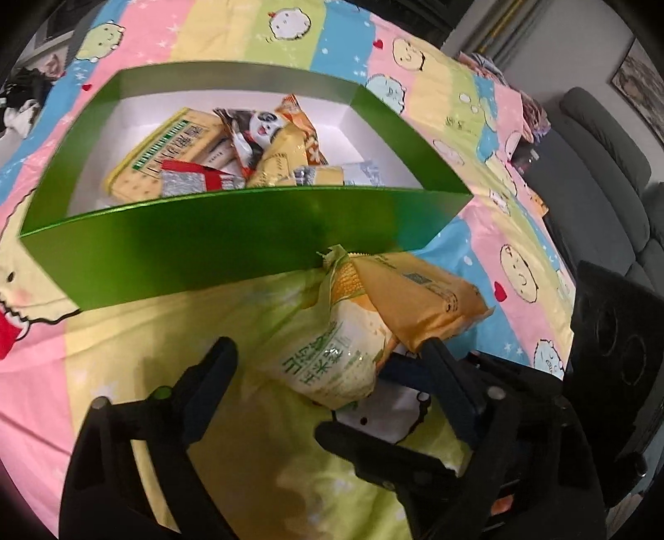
The point at (478,423): more than 41 millimetres from the lens or not? (yes/no)
Answer:
Yes
The point at (282,268): more than 290 millimetres from the lens or not? (yes/no)
Answer:
No
The point at (341,384): more than 200 millimetres from the lens or not? (yes/no)
Answer:
No
The point at (353,327): more than 200 millimetres from the lens or not? (yes/no)
Answer:
No
The point at (308,363): more than 190 millimetres from the lens or not? (yes/no)
Answer:
No
